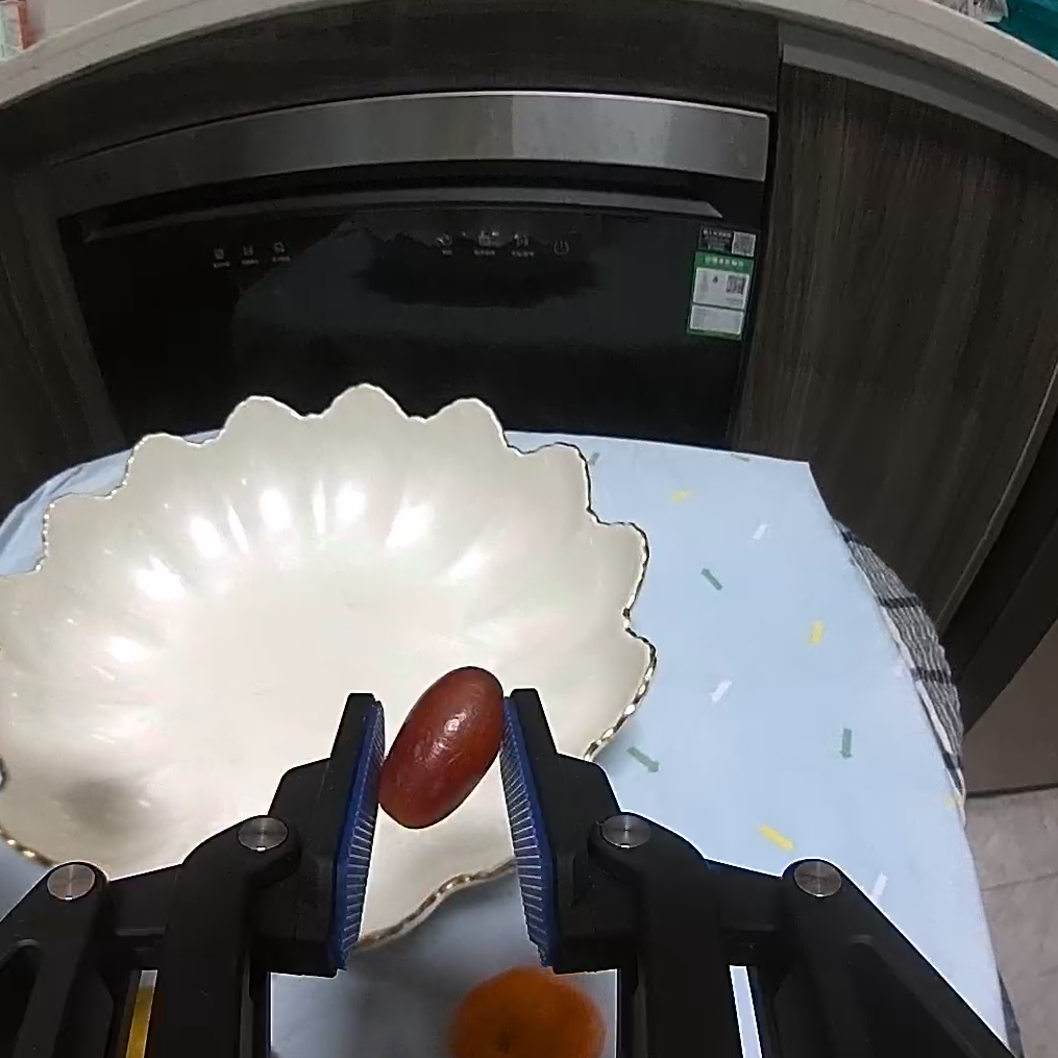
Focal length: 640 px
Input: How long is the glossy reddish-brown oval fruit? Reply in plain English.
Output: Tip to tip, the glossy reddish-brown oval fruit measures about 33 millimeters.
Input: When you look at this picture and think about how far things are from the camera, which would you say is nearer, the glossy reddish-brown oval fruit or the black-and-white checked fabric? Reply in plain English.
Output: Looking at the glossy reddish-brown oval fruit and the black-and-white checked fabric, what sits nearer the lens is the glossy reddish-brown oval fruit.
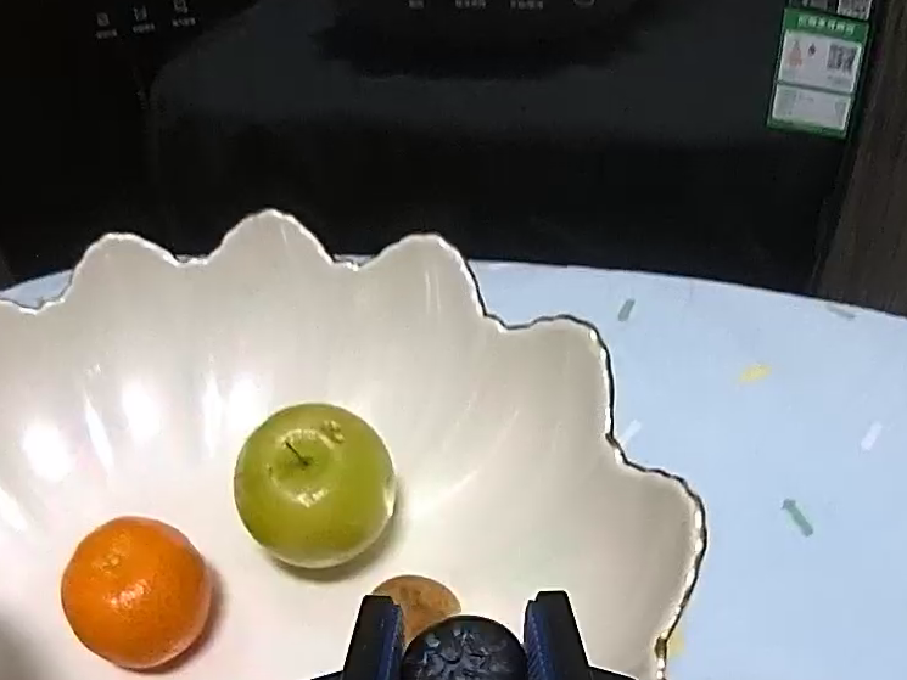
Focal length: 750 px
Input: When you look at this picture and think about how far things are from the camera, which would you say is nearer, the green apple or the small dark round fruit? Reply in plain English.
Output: Looking at the green apple and the small dark round fruit, what sits nearer the lens is the small dark round fruit.
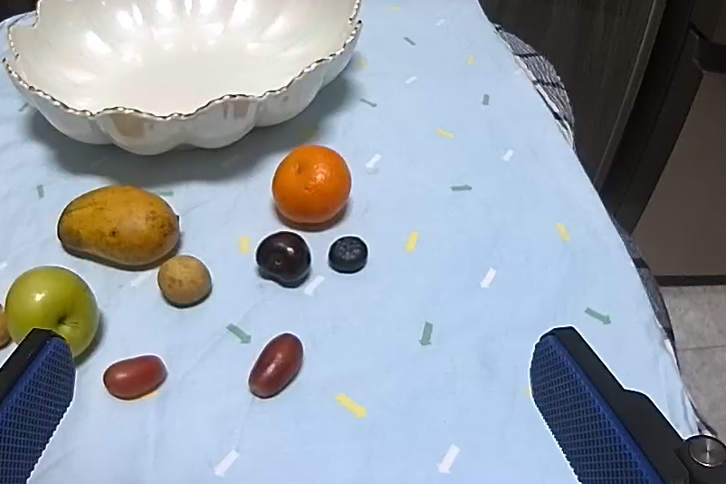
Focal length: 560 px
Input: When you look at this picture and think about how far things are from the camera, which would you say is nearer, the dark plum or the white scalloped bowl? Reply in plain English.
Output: Looking at the dark plum and the white scalloped bowl, what sits nearer the lens is the dark plum.
